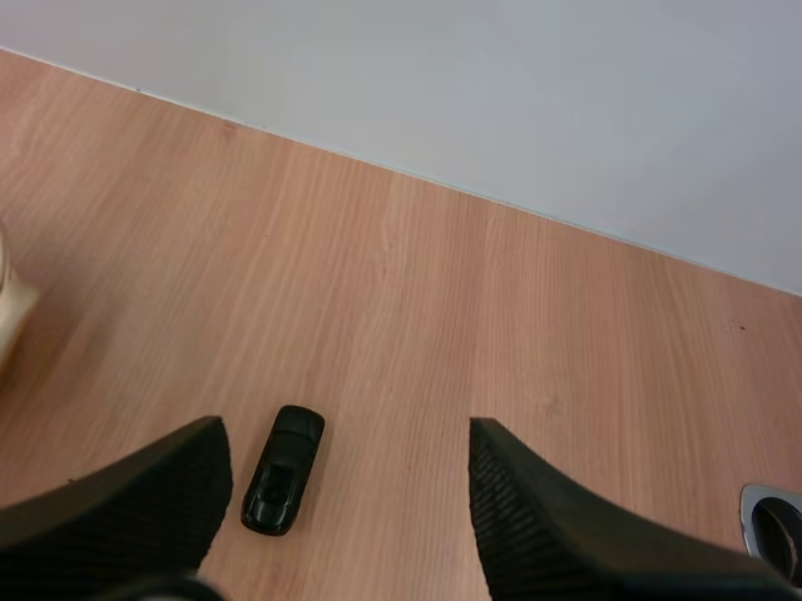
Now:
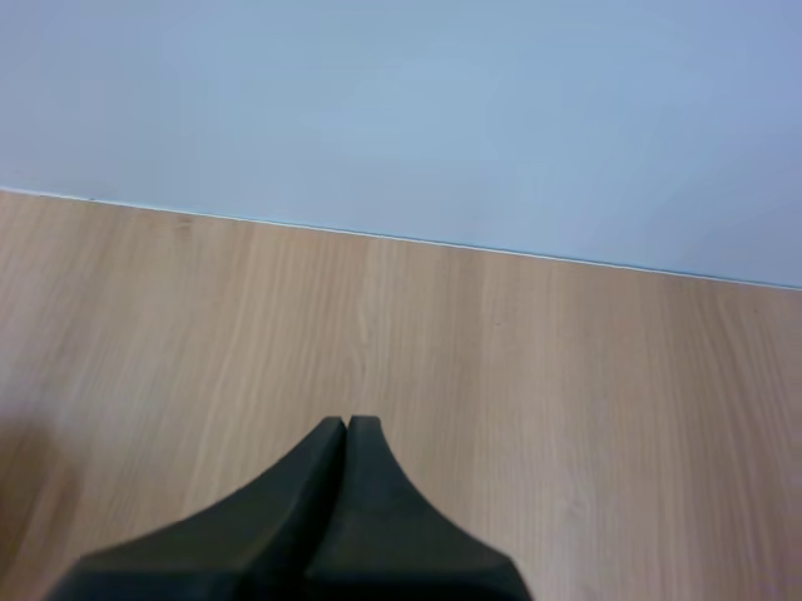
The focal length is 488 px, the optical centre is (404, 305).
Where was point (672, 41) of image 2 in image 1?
[679, 19]
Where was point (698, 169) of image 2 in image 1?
[673, 139]
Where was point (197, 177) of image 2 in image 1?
[259, 82]
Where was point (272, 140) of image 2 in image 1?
[346, 54]
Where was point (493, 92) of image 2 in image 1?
[543, 39]
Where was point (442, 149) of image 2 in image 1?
[487, 88]
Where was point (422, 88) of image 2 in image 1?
[490, 25]
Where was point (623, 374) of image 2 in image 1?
[594, 310]
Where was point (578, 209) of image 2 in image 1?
[576, 166]
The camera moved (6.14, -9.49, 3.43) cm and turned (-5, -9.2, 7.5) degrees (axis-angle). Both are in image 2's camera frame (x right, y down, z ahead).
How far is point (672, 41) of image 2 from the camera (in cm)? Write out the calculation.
Same point in image 1: (679, 19)
Lens distortion: small
Without the rotation = (679, 19) rotated by (5, 9.2, -7.5) degrees = (764, -125)
Parallax in y = -125 - 41 = -166 px
Pixels from centre = -125 - 305 = -430 px
Depth = (focal length · move down - pixels from centre · move ahead) / parallax = (488 · (-9.49) - (-430) · 3.43) / (-166) = (-4631.12 - (-1474.9)) / (-166) = -3156.22 / (-166) = 19.0 cm
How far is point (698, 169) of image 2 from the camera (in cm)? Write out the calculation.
Same point in image 1: (673, 139)
Lens distortion: small
Without the rotation = (673, 139) rotated by (5, 9.2, -7.5) degrees = (768, 23)
Parallax in y = 23 - 169 = -146 px
Pixels from centre = 23 - 305 = -282 px
Depth = (focal length · move down - pixels from centre · move ahead) / parallax = (488 · (-9.49) - (-282) · 3.43) / (-146) = (-4631.12 - (-967.26)) / (-146) = -3663.86 / (-146) = 25.1 cm
